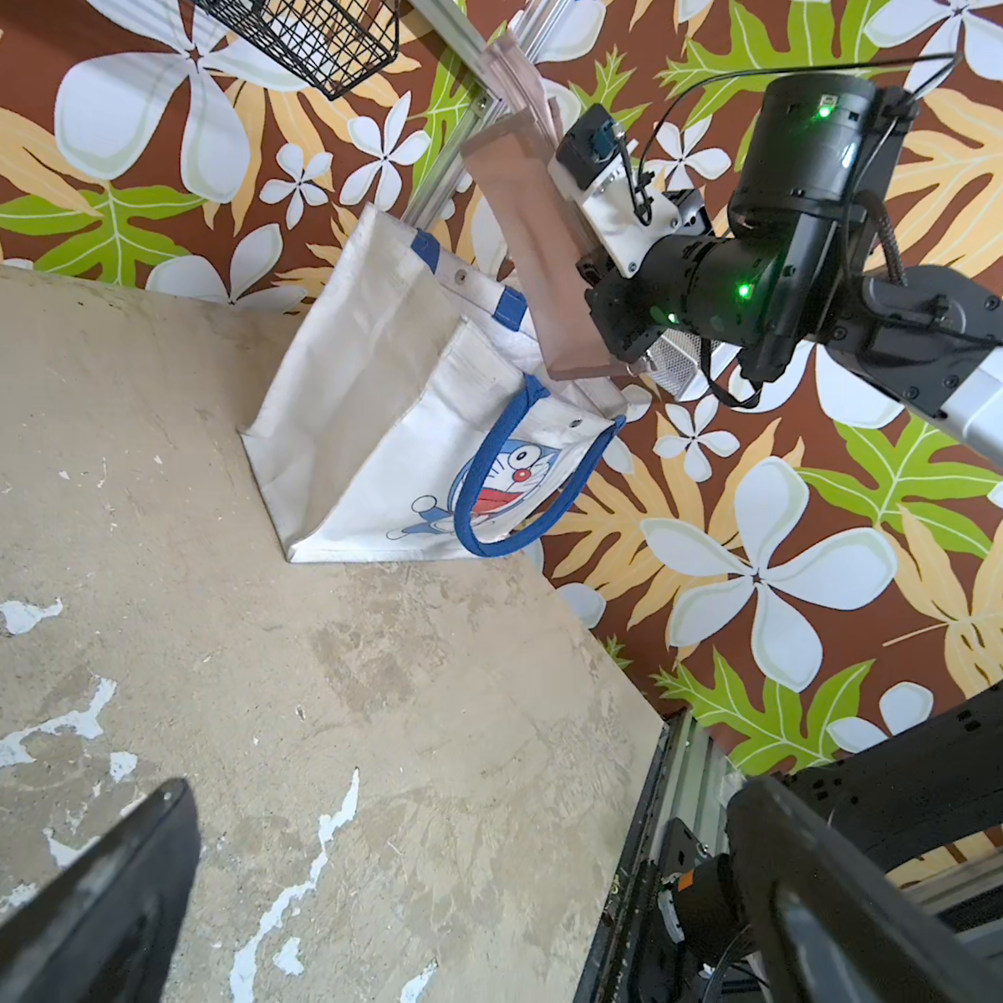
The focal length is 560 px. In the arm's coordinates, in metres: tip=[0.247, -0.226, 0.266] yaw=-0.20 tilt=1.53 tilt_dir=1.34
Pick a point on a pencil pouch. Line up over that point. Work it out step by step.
Pencil pouch: pixel (525, 252)
Where the gripper would land: below the image
Gap right in the image ≈ 0.021 m
Gap up in the image ≈ 0.424 m
Image right, in the arm's axes = (cos(yaw), sin(yaw)) = (cos(-0.20), sin(-0.20)) = (0.980, -0.199)
Image up, in the arm's axes = (-sin(yaw), cos(yaw)) = (0.199, 0.980)
Move = gap right × image right + gap up × image up = 0.021 × (0.980, -0.199) + 0.424 × (0.199, 0.980) = (0.105, 0.411) m
New position = tip + move = (0.247, -0.226) + (0.105, 0.411) = (0.352, 0.185) m
Distance to move = √(0.105² + 0.411²) = 0.424 m
Lined up before the move (within 0.02 m)? 0.424 ≥ 0.02, so no
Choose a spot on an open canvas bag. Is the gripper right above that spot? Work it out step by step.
Open canvas bag: pixel (365, 417)
Where the gripper would land: below the image
Gap right in the image ≈ -0.018 m
Gap up in the image ≈ 0.359 m
Image right, in the arm's axes = (cos(yaw), sin(yaw)) = (cos(-0.20), sin(-0.20)) = (0.980, -0.199)
Image up, in the arm's axes = (-sin(yaw), cos(yaw)) = (0.199, 0.980)
Move = gap right × image right + gap up × image up = -0.018 × (0.980, -0.199) + 0.359 × (0.199, 0.980) = (0.054, 0.355) m
New position = tip + move = (0.247, -0.226) + (0.054, 0.355) = (0.301, 0.129) m
Distance to move = √(0.054² + 0.355²) = 0.359 m
Lined up (within 0.02 m)? 0.359 ≥ 0.02, so no
